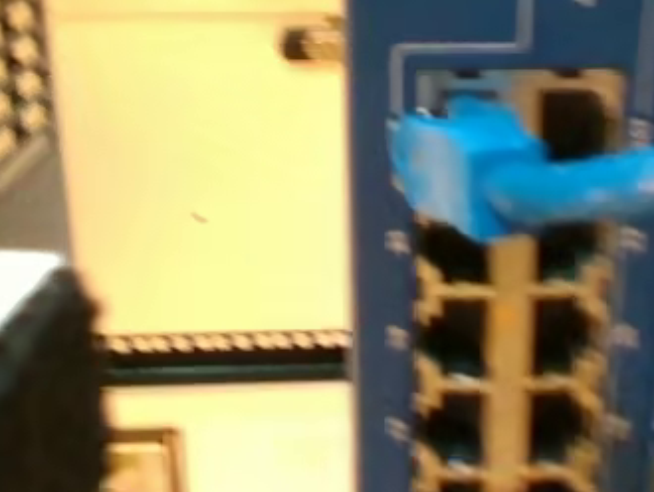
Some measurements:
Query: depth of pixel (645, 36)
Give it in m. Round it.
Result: The camera is 0.15 m from pixel (645, 36).
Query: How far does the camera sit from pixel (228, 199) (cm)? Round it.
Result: Somewhere near 288 cm.
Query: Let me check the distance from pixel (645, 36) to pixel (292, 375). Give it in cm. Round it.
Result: I'd say 71 cm.
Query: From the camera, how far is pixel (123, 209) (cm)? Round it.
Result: About 292 cm from the camera.
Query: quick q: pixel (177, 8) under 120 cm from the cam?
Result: no
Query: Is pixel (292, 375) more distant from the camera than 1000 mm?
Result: no
